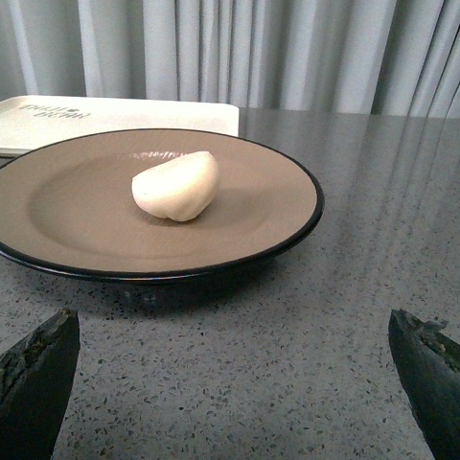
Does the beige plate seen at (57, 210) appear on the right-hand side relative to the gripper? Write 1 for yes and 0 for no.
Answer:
0
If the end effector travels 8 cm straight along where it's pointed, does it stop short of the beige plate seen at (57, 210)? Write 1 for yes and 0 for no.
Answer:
1
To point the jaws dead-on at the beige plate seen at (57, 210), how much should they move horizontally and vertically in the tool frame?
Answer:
10.4 cm to the left; 4.8 cm down
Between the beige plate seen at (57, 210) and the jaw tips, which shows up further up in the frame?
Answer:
the beige plate seen at (57, 210)
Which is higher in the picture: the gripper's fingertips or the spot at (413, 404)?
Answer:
the gripper's fingertips
